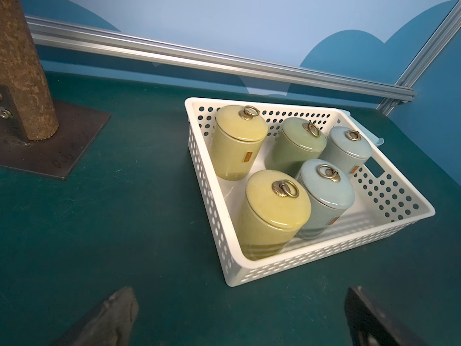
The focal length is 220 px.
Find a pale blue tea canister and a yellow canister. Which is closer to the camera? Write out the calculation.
Pale blue tea canister: at (327, 184), depth ≈ 27.0 cm
Yellow canister: at (277, 204), depth ≈ 22.9 cm
Comparison: 22.9 < 27.0
Closer: yellow canister
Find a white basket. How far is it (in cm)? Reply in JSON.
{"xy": [220, 197], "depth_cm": 22.4}
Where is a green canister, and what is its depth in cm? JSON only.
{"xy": [301, 140], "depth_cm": 33.0}
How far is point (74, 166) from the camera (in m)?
0.29
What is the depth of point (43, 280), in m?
0.21
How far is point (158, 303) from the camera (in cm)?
22.1
